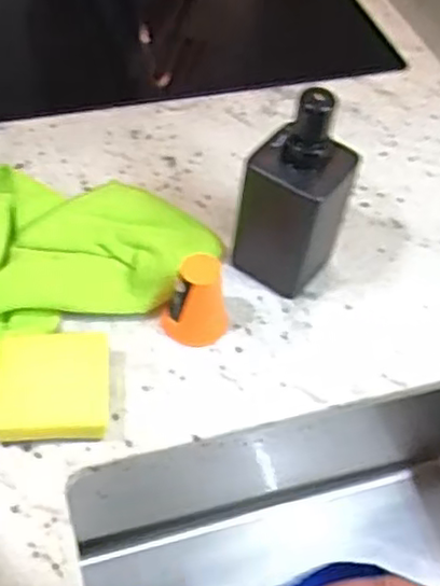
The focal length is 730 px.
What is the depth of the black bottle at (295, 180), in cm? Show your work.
Endpoints: (326, 89), (265, 285)
True size ≈ 15.8 cm
Size in pixels = √((326 − 265)² + (285 − 89)²) = 205 px
Distance from the camera = focal length × true size / size in pixels = 730 × 15.8 / 205 = 56.3 cm
